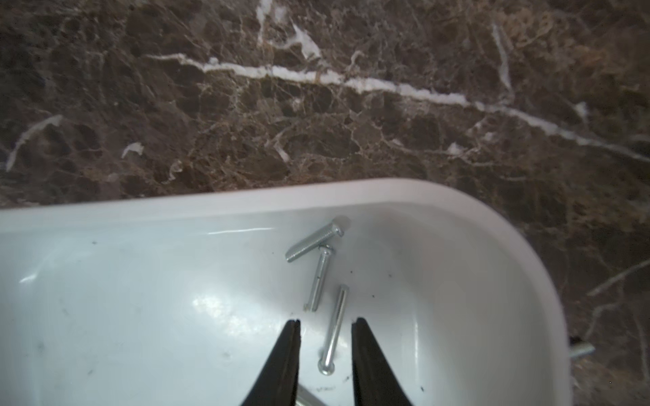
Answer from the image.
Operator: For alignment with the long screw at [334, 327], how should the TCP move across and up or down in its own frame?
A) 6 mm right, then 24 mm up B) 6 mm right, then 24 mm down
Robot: B) 6 mm right, then 24 mm down
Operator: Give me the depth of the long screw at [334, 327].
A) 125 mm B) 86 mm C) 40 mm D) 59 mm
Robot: A) 125 mm
